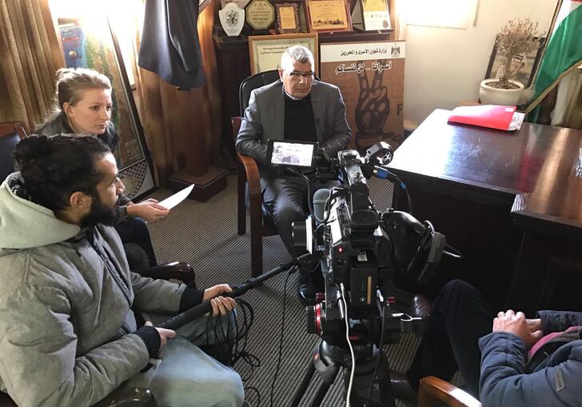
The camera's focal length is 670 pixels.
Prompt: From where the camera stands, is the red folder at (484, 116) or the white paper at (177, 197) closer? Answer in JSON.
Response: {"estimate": "white paper"}

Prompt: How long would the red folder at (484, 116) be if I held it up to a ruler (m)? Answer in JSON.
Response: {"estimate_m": 0.34}

